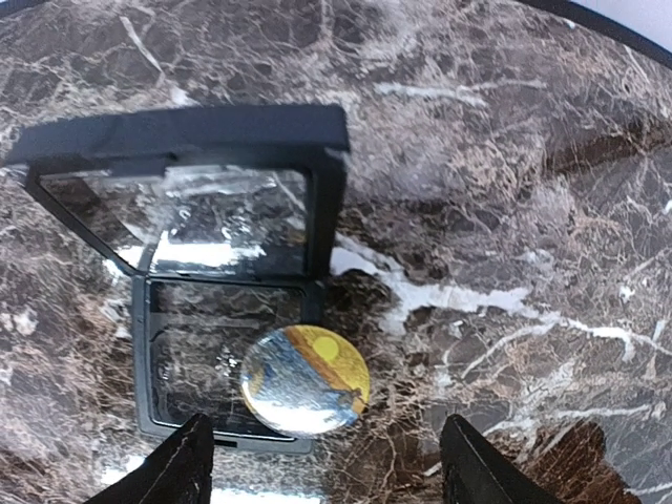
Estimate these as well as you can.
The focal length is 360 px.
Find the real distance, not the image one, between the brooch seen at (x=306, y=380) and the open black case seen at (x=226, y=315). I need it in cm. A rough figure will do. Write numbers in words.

four centimetres

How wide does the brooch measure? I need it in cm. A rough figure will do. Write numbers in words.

four centimetres

